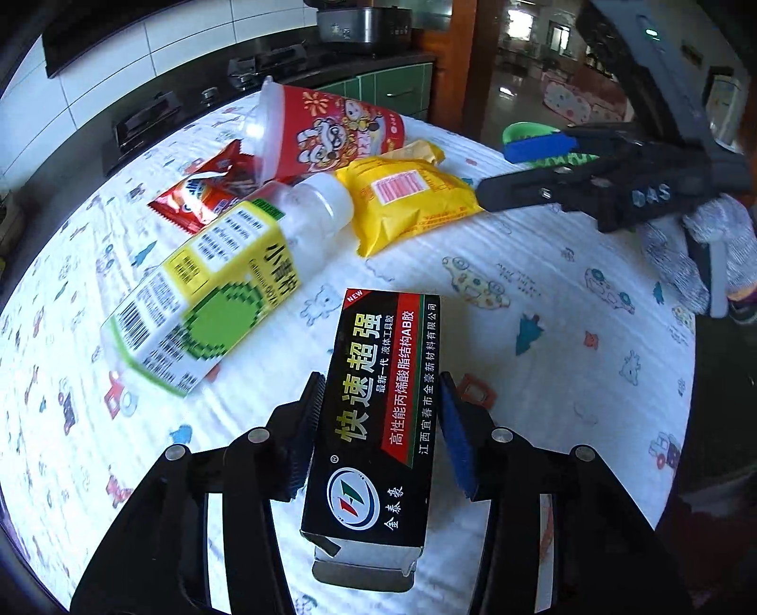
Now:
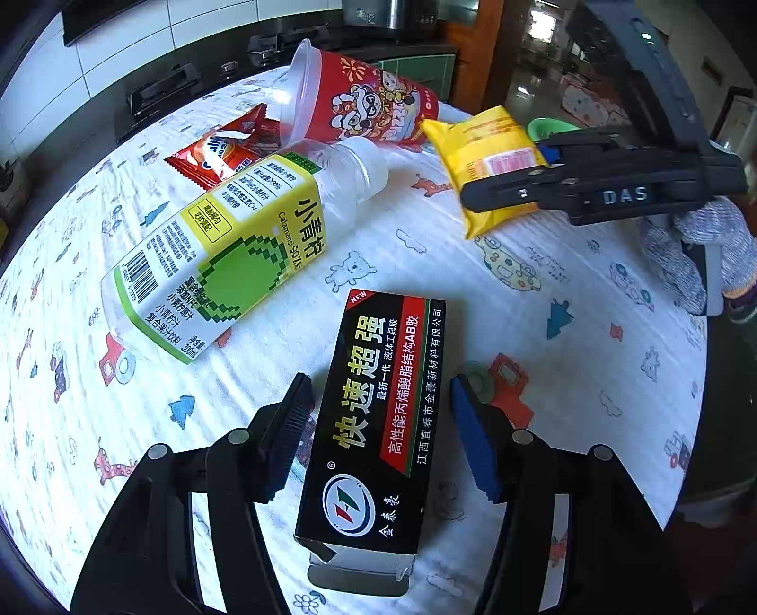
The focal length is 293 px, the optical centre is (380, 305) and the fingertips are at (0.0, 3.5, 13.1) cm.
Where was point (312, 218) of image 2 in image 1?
[282, 260]
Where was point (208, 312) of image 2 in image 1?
[197, 352]
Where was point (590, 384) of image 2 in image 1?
[563, 395]
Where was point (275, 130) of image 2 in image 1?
[250, 165]
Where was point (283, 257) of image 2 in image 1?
[259, 298]
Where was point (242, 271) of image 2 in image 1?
[223, 314]
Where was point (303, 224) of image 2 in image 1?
[274, 267]
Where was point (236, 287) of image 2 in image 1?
[219, 328]
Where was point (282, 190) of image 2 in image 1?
[250, 240]
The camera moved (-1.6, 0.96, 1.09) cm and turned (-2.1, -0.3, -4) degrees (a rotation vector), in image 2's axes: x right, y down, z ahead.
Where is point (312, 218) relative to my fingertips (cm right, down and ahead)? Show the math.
Match in image 1: (282, 260)
Lens distortion: too large to triangulate
Estimated depth ≈ 13.2 cm
Right of the camera ≈ -3.2 cm
Down from the camera ≈ -4.1 cm
Offset = (right, down, depth) - fingertips = (-3.2, -4.1, 13.2) - (0.0, 3.5, 13.1) = (-3.2, -7.6, 0.1) cm
Would the fingertips close on that exact spot? no
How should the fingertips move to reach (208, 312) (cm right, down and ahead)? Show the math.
Match in image 1: (197, 352)
Lens distortion: too large to triangulate
Estimated depth ≈ 11.3 cm
Right of the camera ≈ -7.6 cm
Down from the camera ≈ 0.3 cm
Offset = (right, down, depth) - fingertips = (-7.6, 0.3, 11.3) - (0.0, 3.5, 13.1) = (-7.6, -3.2, -1.8) cm
Would the fingertips close on that exact spot? no
